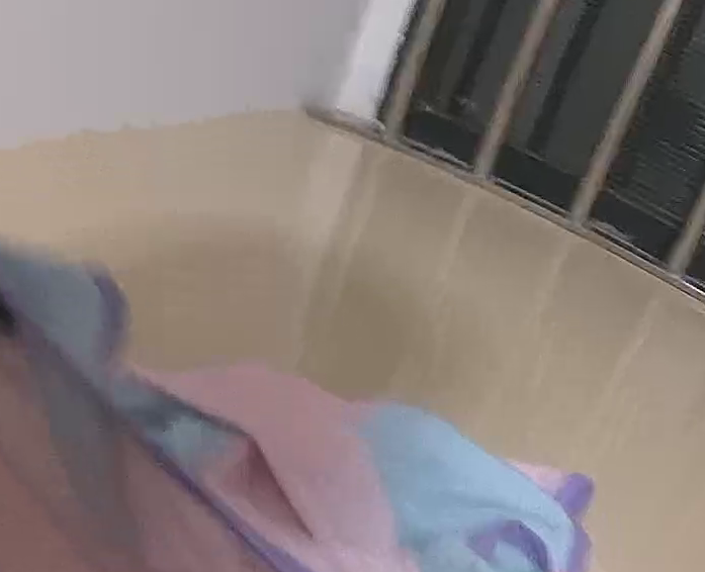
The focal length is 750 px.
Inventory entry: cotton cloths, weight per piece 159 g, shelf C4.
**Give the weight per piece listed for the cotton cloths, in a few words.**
159 g

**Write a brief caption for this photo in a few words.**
Pastel fabric near a barred opening

**From the camera's point of view, is the point at (634, 173) or the spot located at (693, 448) farther away?**
the point at (634, 173)

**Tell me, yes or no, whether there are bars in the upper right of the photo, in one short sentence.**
Yes, there are bars in the upper right.

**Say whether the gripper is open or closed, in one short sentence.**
The gripper can't be clearly seen, so it isn't possible to tell.

